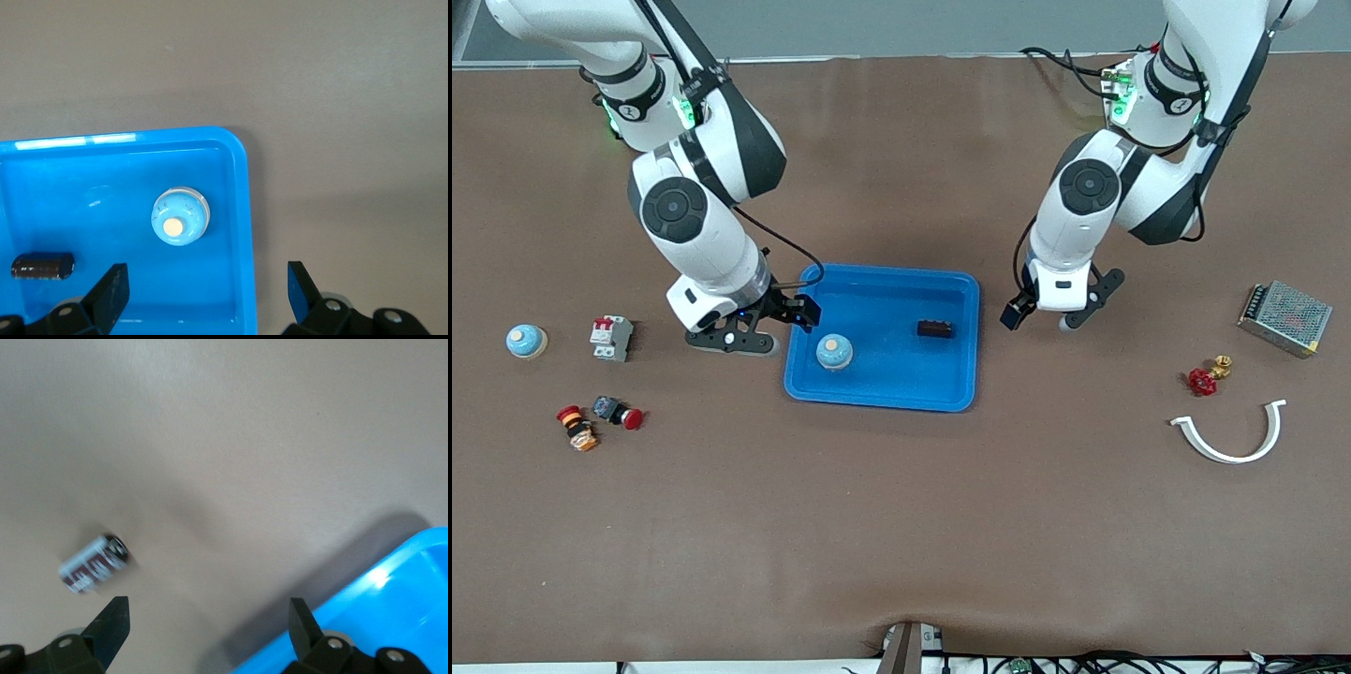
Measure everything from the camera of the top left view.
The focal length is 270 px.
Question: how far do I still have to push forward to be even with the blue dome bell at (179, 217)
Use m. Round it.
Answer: roughly 0.11 metres

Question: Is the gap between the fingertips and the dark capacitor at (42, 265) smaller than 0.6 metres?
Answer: yes

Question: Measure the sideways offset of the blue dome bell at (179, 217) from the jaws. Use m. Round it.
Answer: left by 0.03 metres

